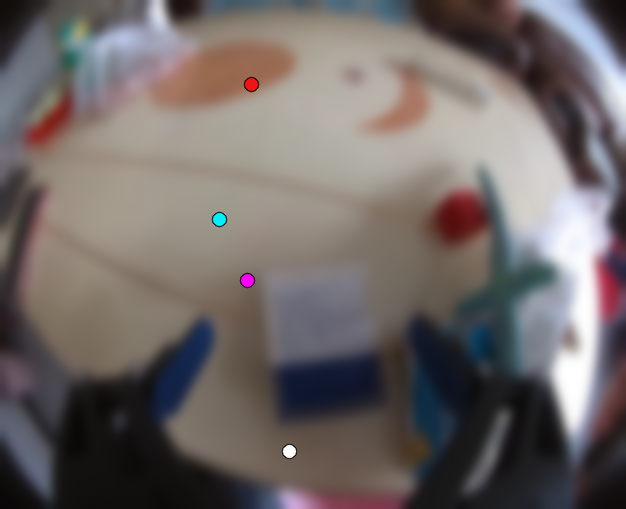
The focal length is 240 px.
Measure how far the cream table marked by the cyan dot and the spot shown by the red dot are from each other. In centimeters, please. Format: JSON {"estimate_cm": 17.5}
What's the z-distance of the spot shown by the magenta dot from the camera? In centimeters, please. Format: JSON {"estimate_cm": 15.0}
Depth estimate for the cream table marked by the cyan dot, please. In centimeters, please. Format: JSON {"estimate_cm": 16.2}
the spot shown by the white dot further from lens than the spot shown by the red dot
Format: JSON {"estimate": false}
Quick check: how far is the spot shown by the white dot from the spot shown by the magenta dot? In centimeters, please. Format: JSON {"estimate_cm": 11.8}
